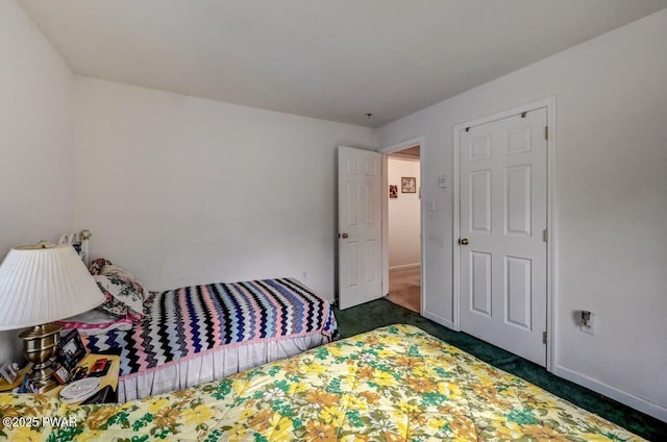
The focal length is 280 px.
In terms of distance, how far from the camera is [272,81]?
2479 mm

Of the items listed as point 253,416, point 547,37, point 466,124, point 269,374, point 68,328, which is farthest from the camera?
point 466,124

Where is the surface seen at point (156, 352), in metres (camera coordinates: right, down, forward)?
(-1.04, 0.78, 1.66)

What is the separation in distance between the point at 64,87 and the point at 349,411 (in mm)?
2924

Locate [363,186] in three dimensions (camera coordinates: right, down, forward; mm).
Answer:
(393, -462, 3713)

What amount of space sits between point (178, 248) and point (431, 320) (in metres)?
2.80

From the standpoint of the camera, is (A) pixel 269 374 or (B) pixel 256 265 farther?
(B) pixel 256 265

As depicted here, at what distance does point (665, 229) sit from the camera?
1.65m

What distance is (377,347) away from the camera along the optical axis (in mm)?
1402

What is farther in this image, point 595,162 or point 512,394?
point 595,162

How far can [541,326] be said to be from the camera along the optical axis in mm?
2234

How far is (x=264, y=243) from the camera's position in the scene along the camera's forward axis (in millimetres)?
3232

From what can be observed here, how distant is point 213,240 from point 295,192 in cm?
108

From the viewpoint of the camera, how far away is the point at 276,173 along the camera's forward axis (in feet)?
10.8

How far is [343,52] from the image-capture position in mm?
2016

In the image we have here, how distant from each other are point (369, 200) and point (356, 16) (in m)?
2.35

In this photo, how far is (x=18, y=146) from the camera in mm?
1525

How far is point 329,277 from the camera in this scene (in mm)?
3711

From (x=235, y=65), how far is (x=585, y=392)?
346 centimetres

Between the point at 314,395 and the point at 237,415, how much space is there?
27cm

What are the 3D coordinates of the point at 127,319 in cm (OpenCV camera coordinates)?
(-129, 62, 176)

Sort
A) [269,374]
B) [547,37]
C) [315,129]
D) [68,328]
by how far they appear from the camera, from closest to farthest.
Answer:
[269,374]
[68,328]
[547,37]
[315,129]
